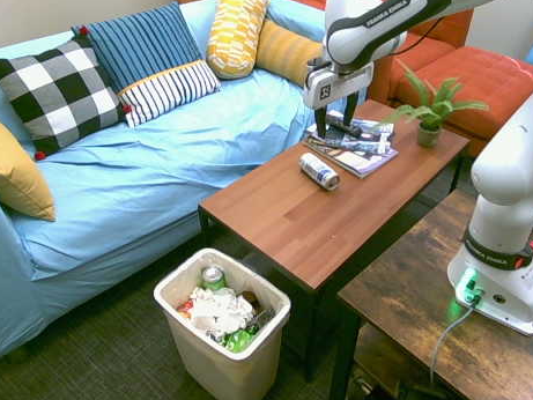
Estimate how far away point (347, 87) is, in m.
1.047
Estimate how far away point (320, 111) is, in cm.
104.0
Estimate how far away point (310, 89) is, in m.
0.983
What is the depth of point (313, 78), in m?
0.977
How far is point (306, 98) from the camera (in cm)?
99.9
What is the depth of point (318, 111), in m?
1.048
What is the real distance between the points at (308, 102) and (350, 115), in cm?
16.3
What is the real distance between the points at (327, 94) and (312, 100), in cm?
4.4
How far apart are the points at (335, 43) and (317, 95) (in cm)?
16.9
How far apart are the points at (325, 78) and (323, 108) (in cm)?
7.9
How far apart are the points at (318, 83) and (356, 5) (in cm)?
17.5
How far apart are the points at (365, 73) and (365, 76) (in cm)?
0.9
